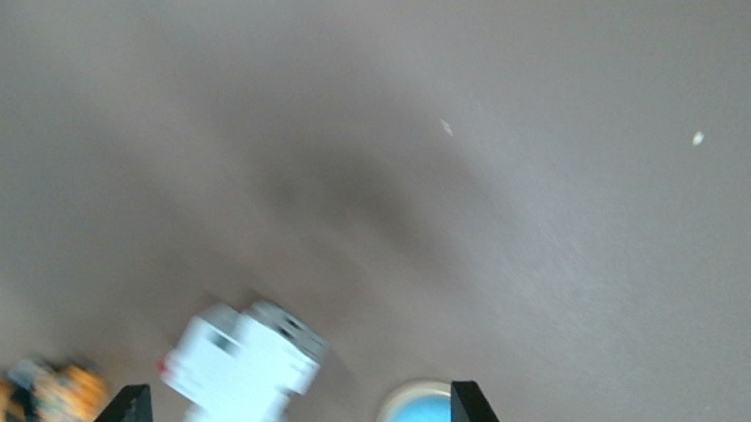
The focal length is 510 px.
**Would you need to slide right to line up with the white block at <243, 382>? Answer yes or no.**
no

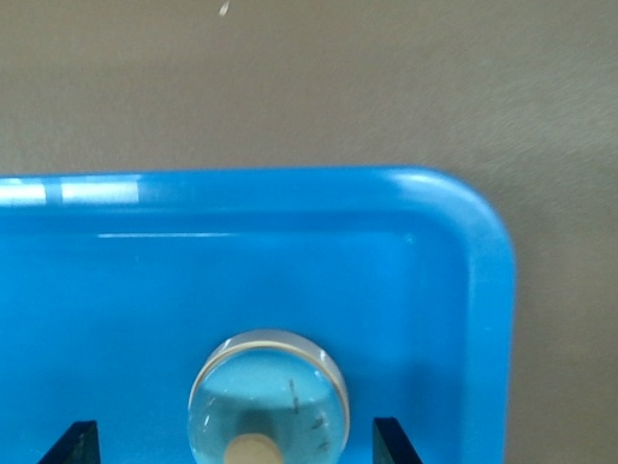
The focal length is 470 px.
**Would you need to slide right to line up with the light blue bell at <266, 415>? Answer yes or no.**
yes

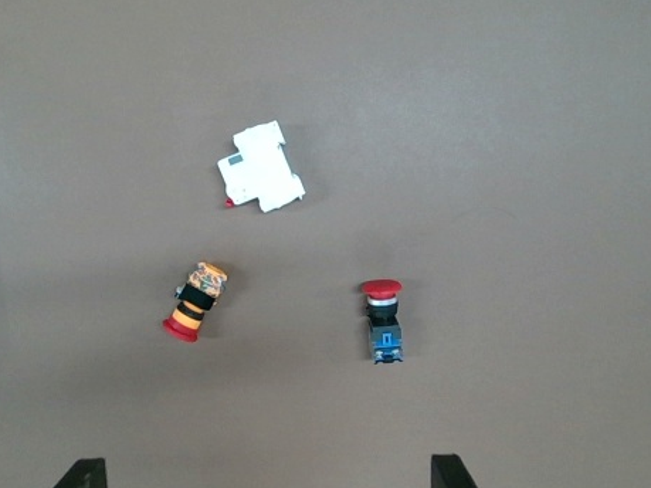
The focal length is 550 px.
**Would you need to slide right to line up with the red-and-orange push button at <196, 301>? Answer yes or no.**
no

